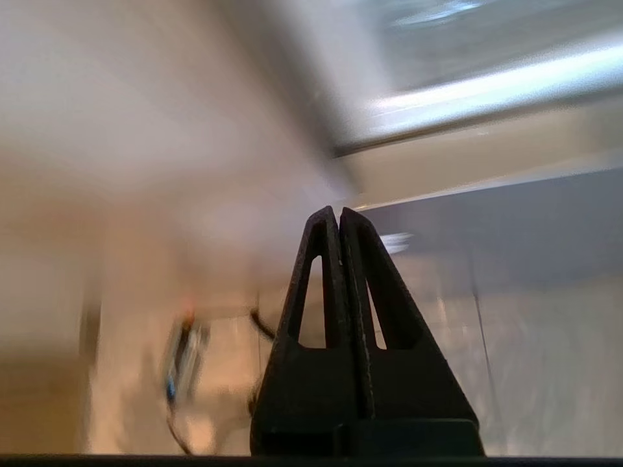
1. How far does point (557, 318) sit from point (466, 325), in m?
From point (466, 325) to point (557, 318) it is 0.206 m.
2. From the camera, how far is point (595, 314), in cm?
Point (595, 314) appears at a camera distance of 98.4 cm.
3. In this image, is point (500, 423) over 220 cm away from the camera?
No.
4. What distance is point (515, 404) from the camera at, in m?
The depth of point (515, 404) is 1.033 m.
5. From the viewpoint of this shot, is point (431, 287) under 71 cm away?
No.
